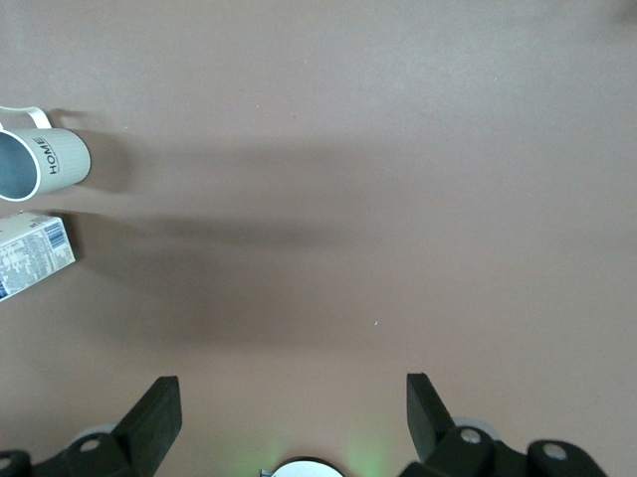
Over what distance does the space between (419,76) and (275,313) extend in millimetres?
379

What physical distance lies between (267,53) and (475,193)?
312 millimetres

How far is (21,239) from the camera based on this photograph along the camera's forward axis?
45.4cm

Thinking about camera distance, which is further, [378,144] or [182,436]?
[182,436]

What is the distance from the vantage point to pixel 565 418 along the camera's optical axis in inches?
23.21

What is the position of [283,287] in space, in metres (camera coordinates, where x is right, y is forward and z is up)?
(-0.055, 0.565, -0.070)

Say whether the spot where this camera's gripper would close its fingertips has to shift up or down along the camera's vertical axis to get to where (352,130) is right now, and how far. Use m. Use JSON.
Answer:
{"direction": "up", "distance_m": 0.197}

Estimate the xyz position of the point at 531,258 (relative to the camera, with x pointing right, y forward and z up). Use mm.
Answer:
(283, 513, -25)

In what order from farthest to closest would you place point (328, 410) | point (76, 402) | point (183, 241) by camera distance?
point (76, 402) > point (328, 410) > point (183, 241)

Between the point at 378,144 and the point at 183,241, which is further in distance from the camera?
the point at 183,241

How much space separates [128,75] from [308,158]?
252mm

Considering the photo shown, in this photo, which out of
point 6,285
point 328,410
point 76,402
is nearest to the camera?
point 6,285

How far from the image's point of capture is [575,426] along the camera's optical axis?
1.944ft

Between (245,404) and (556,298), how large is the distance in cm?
50.8

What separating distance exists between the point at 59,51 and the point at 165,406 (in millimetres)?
540

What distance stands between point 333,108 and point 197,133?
18.1cm

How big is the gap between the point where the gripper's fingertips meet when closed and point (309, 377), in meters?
0.48

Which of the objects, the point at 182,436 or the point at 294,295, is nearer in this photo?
the point at 294,295

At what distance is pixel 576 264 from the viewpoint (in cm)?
50.9

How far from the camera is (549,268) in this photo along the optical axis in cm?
51.5

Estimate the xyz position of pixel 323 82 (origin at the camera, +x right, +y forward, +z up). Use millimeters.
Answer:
(4, 468, 192)

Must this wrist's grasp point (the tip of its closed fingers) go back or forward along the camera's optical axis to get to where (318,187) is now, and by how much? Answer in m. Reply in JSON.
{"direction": "forward", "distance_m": 0.347}

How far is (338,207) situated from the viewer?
20.35 inches

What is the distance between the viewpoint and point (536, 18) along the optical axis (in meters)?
0.42

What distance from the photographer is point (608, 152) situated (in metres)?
0.46

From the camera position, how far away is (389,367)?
591mm

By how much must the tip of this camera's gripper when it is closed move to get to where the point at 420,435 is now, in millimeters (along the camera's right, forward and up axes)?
(44, -35, -6)
